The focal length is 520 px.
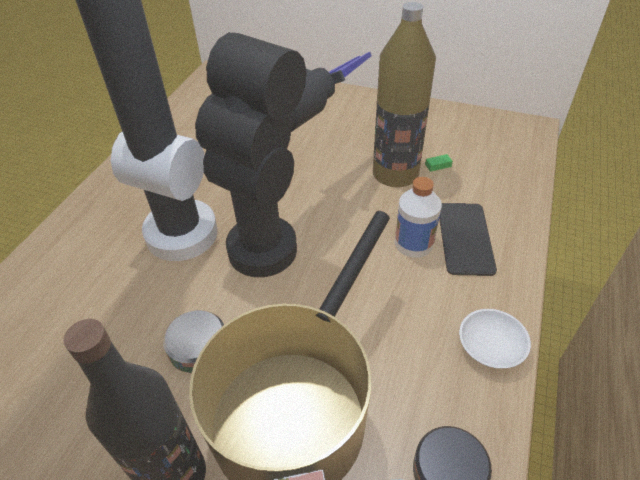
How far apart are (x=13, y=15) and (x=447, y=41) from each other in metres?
3.621

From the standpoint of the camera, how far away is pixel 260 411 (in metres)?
0.668

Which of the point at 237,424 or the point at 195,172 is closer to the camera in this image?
the point at 237,424

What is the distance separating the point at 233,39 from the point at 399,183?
0.425 meters

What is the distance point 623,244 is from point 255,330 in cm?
183.8

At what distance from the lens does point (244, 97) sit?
636 millimetres

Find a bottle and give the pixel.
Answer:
[133, 410]

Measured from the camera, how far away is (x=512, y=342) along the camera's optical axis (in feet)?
2.380

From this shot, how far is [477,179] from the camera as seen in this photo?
3.178 feet

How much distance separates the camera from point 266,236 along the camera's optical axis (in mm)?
789

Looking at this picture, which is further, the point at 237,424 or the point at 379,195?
the point at 379,195

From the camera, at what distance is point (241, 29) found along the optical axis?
120.4cm

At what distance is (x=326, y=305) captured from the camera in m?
0.641

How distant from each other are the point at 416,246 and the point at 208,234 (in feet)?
1.096

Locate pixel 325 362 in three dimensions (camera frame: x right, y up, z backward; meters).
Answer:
(0.007, -0.167, -0.712)

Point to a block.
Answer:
(438,162)

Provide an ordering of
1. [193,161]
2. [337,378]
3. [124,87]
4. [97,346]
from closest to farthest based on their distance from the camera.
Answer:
1. [97,346]
2. [124,87]
3. [337,378]
4. [193,161]

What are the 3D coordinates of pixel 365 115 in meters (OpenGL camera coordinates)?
(0.097, 0.266, -1.119)

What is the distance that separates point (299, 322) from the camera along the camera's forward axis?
26.23 inches
